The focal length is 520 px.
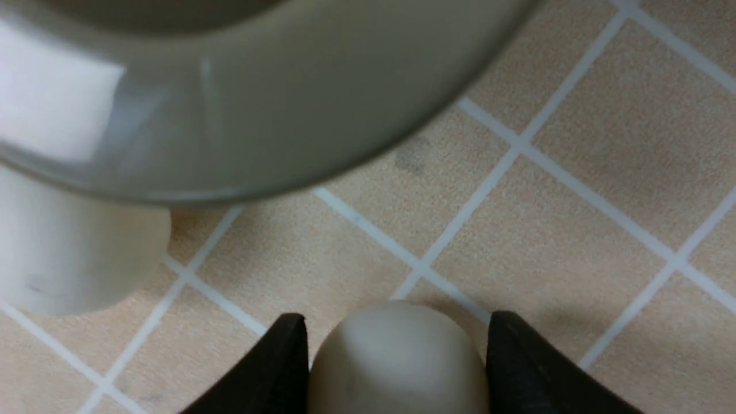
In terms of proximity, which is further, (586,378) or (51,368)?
(51,368)

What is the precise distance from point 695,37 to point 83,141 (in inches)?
5.30

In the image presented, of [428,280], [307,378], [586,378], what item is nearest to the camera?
[586,378]

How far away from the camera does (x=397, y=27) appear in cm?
4.2

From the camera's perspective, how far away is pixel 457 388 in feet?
0.33

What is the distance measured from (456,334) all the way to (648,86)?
0.253 ft

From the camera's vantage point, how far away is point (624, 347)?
0.442ft

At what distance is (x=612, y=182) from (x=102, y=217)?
117 millimetres

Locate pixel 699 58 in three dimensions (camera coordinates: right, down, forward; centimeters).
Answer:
(7.7, -3.8, 12.6)

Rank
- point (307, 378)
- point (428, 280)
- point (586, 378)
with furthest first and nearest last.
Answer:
point (428, 280) → point (307, 378) → point (586, 378)

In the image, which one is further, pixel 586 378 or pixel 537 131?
pixel 537 131

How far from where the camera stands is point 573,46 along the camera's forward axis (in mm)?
128

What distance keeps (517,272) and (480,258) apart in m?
0.01

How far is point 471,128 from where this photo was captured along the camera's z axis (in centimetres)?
13.2

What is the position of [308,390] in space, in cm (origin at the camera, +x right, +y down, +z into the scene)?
(-1.5, 3.6, 10.9)

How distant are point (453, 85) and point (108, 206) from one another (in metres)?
0.09

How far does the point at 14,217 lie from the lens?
0.335 ft

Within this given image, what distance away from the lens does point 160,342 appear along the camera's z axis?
0.14 meters

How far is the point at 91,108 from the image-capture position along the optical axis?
4.5 centimetres

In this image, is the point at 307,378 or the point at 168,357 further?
the point at 168,357

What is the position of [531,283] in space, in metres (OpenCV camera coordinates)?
(0.039, 0.017, 0.135)

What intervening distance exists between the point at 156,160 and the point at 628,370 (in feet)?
0.43

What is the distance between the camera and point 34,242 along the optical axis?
102 mm
